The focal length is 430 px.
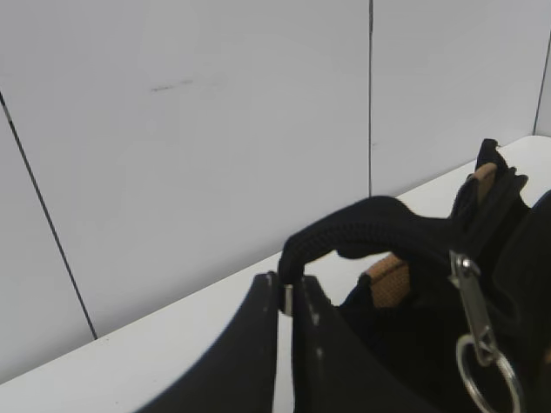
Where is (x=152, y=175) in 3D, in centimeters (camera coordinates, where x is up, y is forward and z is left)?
(3.0, 40.5, 11.6)

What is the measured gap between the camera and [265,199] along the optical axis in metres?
0.496

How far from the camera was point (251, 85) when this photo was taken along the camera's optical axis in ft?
1.410

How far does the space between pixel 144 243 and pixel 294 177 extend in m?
0.186

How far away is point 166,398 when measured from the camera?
6.6cm

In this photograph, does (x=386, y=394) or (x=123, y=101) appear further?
(x=123, y=101)

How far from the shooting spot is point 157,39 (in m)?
0.363

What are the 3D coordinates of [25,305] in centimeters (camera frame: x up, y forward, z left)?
(-8.6, 38.0, 21.8)

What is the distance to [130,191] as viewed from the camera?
39.9cm

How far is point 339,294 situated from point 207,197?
16.7 cm

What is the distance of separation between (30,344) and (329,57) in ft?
1.348

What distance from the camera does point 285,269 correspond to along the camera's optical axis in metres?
0.116

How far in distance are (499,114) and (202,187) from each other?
0.512 m

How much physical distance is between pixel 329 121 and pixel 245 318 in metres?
0.438

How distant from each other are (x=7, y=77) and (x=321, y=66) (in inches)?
11.75

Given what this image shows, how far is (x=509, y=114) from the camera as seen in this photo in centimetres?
70.1

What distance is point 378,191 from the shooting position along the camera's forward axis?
0.600 metres

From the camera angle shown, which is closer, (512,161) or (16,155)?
(16,155)

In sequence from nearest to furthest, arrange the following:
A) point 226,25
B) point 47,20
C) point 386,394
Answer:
point 386,394 < point 47,20 < point 226,25

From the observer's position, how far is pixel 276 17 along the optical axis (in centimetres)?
41.7

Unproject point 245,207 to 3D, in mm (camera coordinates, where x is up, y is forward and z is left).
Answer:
(-1, 484, 34)

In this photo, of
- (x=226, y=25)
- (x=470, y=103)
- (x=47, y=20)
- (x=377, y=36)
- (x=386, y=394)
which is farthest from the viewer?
(x=470, y=103)

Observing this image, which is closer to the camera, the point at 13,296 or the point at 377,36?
the point at 13,296
